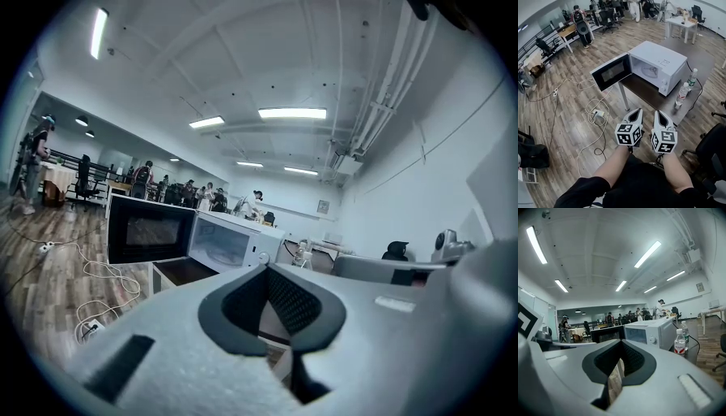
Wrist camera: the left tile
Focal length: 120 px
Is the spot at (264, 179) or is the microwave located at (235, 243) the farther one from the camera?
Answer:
The spot at (264, 179).
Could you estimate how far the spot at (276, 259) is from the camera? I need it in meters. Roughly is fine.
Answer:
0.4 m.
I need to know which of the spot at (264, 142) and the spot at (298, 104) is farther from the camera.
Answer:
The spot at (264, 142).
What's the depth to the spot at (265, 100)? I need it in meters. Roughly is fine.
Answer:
2.5 m.
